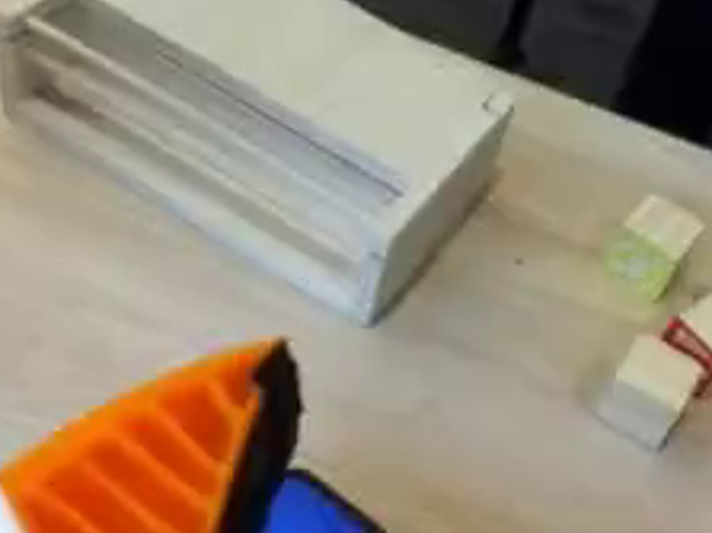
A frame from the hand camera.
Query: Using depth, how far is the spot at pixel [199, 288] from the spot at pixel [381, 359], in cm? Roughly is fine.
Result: 8 centimeters.
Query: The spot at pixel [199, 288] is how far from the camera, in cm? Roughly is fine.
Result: 48 centimeters.
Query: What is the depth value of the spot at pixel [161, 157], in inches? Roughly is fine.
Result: 20 inches.
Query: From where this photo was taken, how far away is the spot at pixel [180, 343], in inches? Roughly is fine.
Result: 18 inches.
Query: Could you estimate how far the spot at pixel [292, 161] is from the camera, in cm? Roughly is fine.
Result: 49 centimeters.
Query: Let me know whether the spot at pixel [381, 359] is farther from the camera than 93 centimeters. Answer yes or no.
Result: No.
